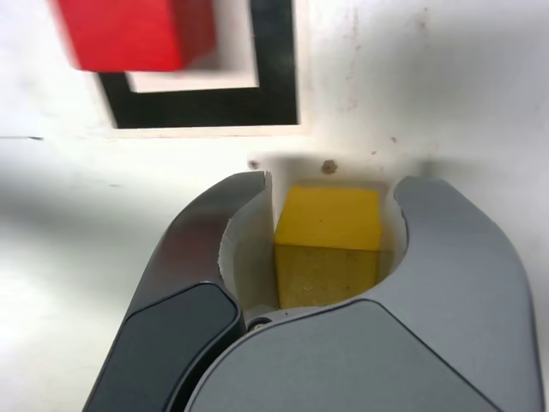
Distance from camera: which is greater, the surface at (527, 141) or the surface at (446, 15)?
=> Looking at the surface at (527, 141) and the surface at (446, 15), the one further back is the surface at (527, 141).
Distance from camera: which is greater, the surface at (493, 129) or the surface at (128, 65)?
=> Looking at the surface at (493, 129) and the surface at (128, 65), the one further back is the surface at (493, 129).
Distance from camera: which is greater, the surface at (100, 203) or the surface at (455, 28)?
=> Looking at the surface at (100, 203) and the surface at (455, 28), the one further back is the surface at (100, 203).
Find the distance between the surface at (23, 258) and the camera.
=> From the viewpoint of this photo, the surface at (23, 258) is 25.9 cm away.
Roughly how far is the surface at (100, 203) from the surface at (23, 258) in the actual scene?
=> The straight-line distance between the surface at (100, 203) and the surface at (23, 258) is 10.8 cm.
